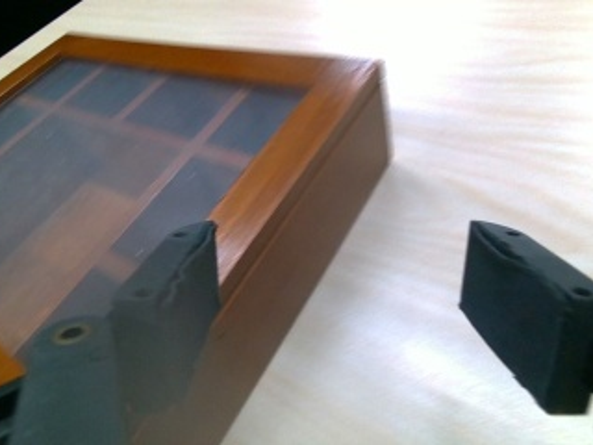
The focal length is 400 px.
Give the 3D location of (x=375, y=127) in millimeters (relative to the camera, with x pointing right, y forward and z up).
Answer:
(38, 193, 46)

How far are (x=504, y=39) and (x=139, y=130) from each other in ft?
0.780

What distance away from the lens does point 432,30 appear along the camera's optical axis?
0.290 meters

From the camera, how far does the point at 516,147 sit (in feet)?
0.679

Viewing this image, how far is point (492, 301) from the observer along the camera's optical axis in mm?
84

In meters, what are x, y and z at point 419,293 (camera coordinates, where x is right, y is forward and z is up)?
(0.054, 0.174, -0.031)

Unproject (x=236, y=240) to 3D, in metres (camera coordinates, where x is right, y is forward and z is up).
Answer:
(-0.021, 0.142, -0.006)

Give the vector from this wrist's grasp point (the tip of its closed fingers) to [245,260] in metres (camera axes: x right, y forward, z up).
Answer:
(-0.029, 0.027, -0.007)

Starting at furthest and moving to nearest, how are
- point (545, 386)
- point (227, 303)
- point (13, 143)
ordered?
point (13, 143)
point (227, 303)
point (545, 386)

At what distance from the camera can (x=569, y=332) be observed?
65 mm

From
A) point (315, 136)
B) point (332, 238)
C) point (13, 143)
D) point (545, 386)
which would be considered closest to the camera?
point (545, 386)

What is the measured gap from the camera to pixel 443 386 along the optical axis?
150 millimetres

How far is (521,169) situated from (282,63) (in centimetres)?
13.1

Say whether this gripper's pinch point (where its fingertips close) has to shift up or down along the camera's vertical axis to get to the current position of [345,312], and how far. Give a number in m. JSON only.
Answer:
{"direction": "down", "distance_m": 0.033}

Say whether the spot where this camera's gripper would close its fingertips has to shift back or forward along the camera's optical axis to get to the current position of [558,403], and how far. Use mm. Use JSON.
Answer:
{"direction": "back", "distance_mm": 42}

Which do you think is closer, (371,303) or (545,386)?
(545,386)

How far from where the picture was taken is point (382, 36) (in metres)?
0.302

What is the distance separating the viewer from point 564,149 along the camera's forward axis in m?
0.198

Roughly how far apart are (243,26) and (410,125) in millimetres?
215

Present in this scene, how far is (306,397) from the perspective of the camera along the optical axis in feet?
0.527

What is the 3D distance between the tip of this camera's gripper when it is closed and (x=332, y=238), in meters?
0.077

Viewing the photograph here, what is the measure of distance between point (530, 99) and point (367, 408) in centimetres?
19.0

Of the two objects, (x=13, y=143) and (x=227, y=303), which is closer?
(x=227, y=303)

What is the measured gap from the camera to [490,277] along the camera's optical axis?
0.274 feet

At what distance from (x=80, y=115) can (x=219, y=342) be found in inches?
6.93

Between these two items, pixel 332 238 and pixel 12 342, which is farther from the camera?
pixel 332 238

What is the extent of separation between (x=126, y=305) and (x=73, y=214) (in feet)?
0.474
